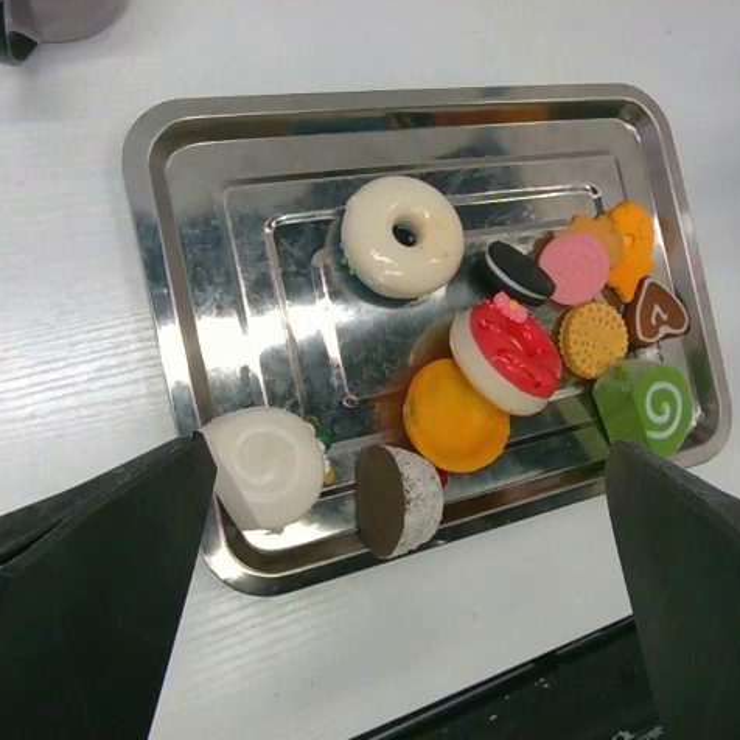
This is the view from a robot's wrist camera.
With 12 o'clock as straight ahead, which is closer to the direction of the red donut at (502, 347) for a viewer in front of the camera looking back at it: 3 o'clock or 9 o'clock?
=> 9 o'clock
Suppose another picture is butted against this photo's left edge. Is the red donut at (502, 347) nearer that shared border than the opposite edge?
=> no
